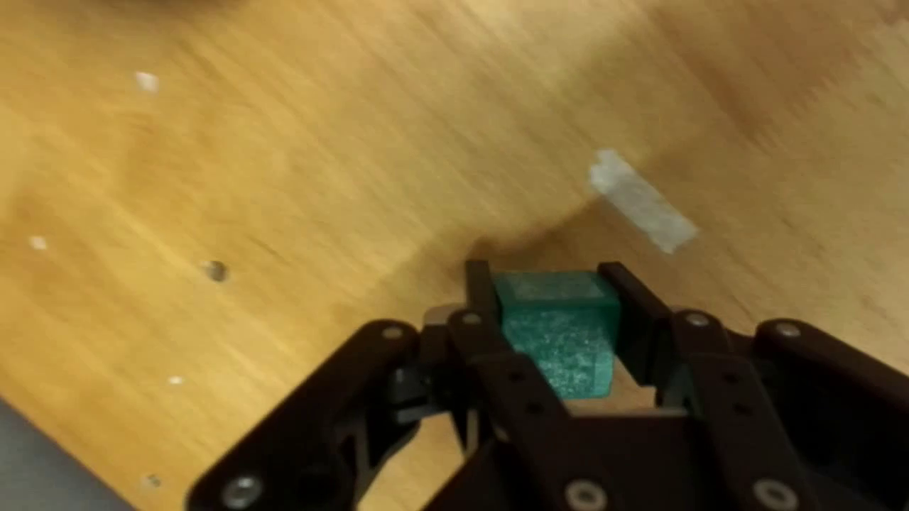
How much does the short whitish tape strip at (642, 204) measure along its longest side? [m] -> roughly 0.041 metres
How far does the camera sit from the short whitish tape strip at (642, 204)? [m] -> roughly 0.176 metres
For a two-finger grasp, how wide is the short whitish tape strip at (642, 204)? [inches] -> roughly 0.5 inches
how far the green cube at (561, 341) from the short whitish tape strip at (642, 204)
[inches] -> roughly 2.4 inches
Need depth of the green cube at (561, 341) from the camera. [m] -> roughly 0.146 metres
